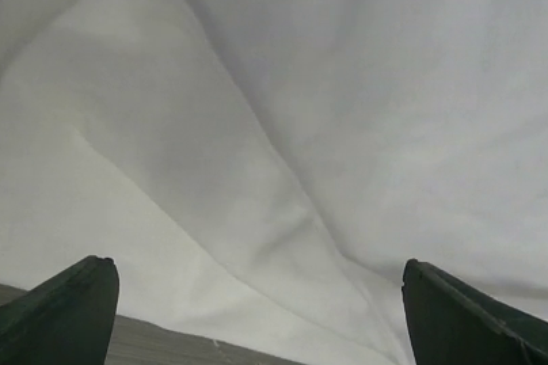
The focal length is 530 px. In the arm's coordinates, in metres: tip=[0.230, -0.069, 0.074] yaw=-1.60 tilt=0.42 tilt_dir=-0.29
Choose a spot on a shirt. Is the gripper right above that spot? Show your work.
Shirt: pixel (285, 118)
Where the gripper would land: (242, 180)
Error right in the picture ≈ 0.016 m
Error up in the picture ≈ 0.022 m
Picture right, in the arm's axes = (cos(yaw), sin(yaw)) = (cos(-1.60), sin(-1.60)) = (-0.029, -1.000)
Picture up, in the arm's axes = (-sin(yaw), cos(yaw)) = (1.000, -0.029)
Move = error right × picture right + error up × picture up = 0.016 × (-0.029, -1.000) + 0.022 × (1.000, -0.029) = (0.022, -0.017) m
Target = tip + move = (0.230, -0.069) + (0.022, -0.017) = (0.252, -0.086) m
Distance to move = √(0.022² + (-0.017)²) = 0.028 m
Lined up (within 0.02 m)? 0.028 ≥ 0.02, so no
